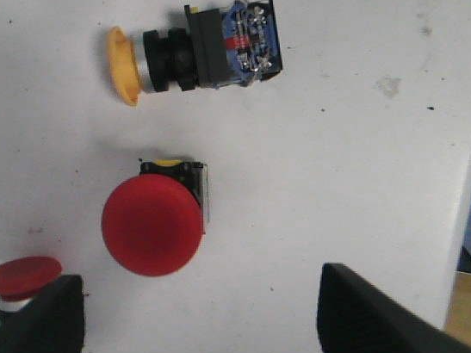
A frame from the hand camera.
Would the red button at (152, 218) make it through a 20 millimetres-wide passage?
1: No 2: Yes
1
